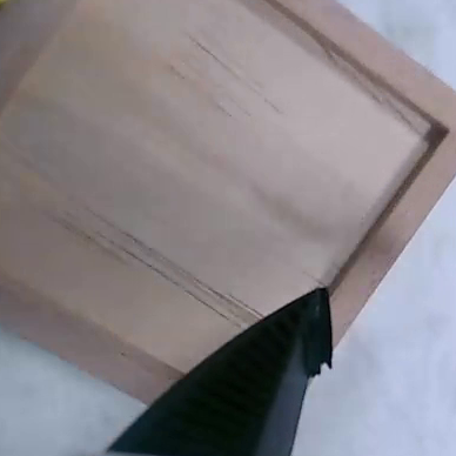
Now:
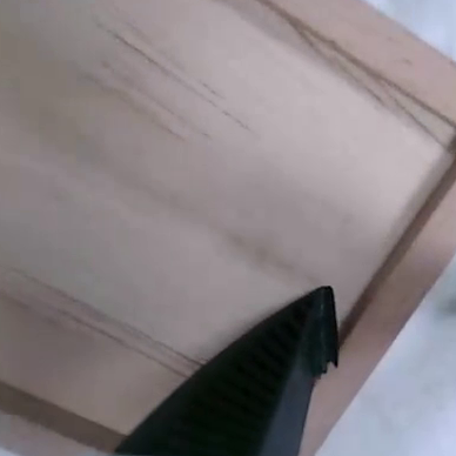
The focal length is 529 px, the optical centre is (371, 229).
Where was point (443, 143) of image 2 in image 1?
[421, 134]
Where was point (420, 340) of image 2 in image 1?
[398, 284]
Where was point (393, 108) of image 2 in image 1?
[386, 106]
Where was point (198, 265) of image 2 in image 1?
[232, 213]
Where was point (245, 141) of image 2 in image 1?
[277, 122]
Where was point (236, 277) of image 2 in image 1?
[261, 225]
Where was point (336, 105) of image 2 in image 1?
[346, 100]
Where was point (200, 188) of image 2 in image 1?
[241, 154]
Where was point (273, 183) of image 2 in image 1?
[295, 154]
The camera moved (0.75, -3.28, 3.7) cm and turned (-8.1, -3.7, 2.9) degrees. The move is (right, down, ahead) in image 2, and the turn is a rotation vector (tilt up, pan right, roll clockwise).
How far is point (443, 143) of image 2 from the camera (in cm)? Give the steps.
Same point in image 1: (421, 134)
Lens distortion: small
Corrected for the turn = (421, 134) rotated by (8.1, 3.7, -2.9) degrees = (451, 50)
Parallax in y = 50 - 143 = -93 px
Pixels from centre = 50 - 229 = -179 px
Depth = (focal length * move down - pixels from centre * move ahead) / parallax = (529 * (-3.28) - (-179) * 3.7) / (-93) = (-1735.12 - (-662.3)) / (-93) = -1072.82 / (-93) = 11.5 cm
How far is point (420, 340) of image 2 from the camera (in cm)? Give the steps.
Same point in image 1: (398, 284)
Lens distortion: small
Corrected for the turn = (398, 284) rotated by (8.1, 3.7, -2.9) degrees = (433, 207)
Parallax in y = 207 - 340 = -133 px
Pixels from centre = 207 - 229 = -22 px
Depth = (focal length * move down - pixels from centre * move ahead) / parallax = (529 * (-3.28) - (-22) * 3.7) / (-133) = (-1735.12 - (-81.4)) / (-133) = -1653.72 / (-133) = 12.4 cm
